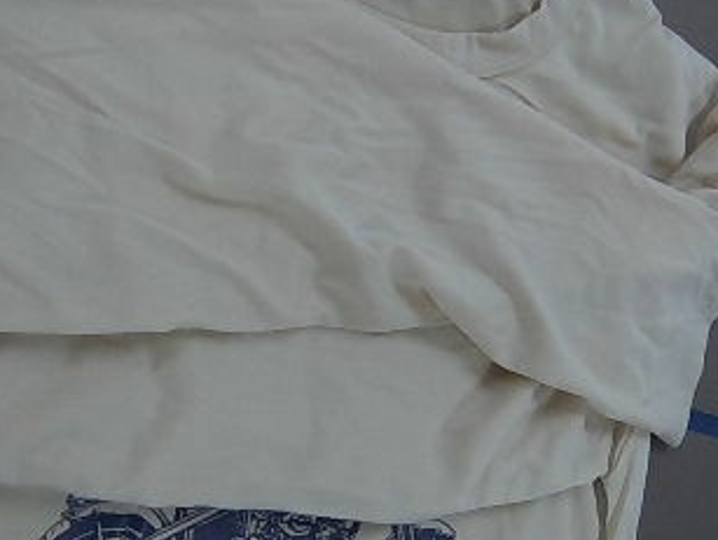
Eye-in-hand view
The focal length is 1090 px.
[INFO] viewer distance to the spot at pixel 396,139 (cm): 39.4
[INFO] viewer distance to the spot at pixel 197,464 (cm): 34.9
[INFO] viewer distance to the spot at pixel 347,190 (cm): 38.2
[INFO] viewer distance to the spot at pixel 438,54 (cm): 40.4
